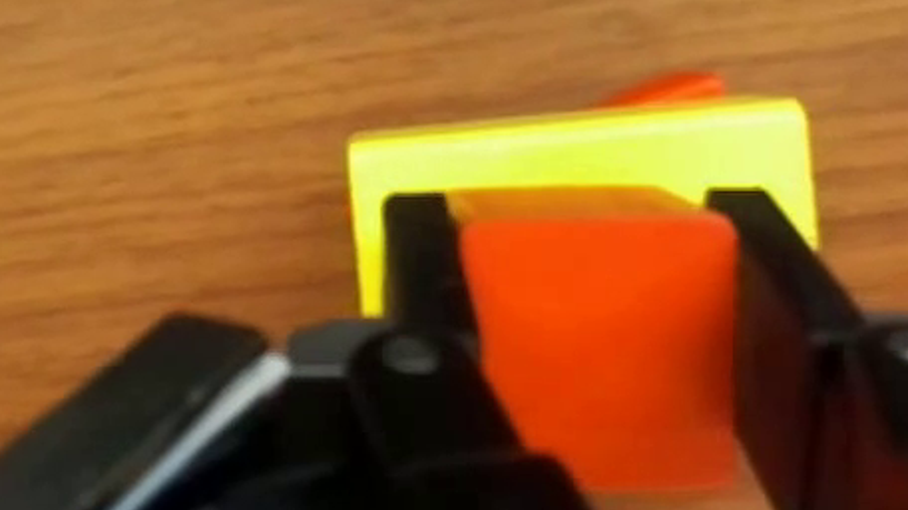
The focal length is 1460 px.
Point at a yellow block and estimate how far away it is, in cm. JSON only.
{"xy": [681, 150], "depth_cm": 18.7}
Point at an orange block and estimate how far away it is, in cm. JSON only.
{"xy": [602, 293], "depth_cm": 15.4}
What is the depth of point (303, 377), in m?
0.13
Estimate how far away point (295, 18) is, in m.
0.26
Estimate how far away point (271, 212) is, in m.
0.26
